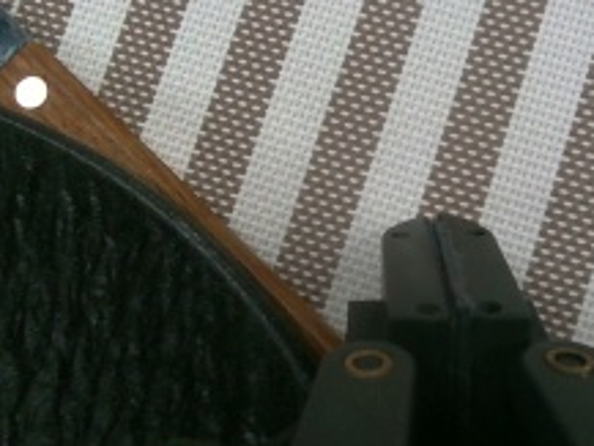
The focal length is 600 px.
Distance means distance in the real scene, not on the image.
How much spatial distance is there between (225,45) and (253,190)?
3.0 centimetres

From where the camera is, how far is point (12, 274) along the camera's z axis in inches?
4.21

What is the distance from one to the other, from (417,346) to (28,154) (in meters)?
0.069

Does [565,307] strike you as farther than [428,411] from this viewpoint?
Yes

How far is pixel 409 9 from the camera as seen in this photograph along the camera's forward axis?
0.375 ft

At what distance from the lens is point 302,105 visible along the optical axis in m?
0.117

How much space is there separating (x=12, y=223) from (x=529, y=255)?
90 mm

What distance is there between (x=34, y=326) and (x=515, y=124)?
9.3 cm

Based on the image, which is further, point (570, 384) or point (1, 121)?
point (1, 121)

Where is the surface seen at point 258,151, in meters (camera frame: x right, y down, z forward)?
(-0.007, -0.014, 0.117)

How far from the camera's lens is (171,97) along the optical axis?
12.2cm

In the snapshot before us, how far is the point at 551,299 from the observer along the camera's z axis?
0.343ft

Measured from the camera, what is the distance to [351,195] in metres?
0.113

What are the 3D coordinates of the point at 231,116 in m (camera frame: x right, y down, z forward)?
(-0.012, -0.021, 0.119)

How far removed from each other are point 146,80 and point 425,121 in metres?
0.056

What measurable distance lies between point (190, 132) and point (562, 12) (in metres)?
0.076

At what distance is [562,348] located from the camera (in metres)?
0.067

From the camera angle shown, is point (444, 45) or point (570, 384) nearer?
point (570, 384)

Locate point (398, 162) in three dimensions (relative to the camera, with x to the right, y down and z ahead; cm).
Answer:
(2.0, -1.1, 11.2)

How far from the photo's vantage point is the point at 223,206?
11.8 cm

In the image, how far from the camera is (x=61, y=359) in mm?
106
